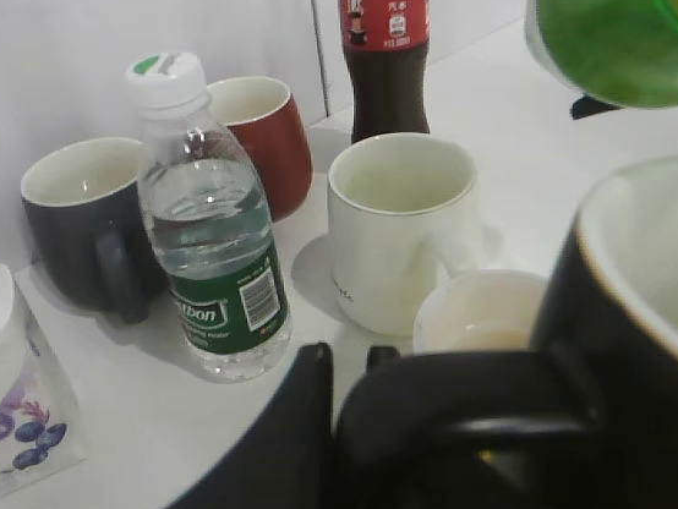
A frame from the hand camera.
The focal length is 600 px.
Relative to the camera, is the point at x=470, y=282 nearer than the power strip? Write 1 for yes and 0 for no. Not in this picture
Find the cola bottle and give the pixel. x=383, y=40
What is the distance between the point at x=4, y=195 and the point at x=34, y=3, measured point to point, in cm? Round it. 13 centimetres
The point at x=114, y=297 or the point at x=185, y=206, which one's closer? The point at x=185, y=206
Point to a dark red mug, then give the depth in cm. x=263, y=138, 40 centimetres
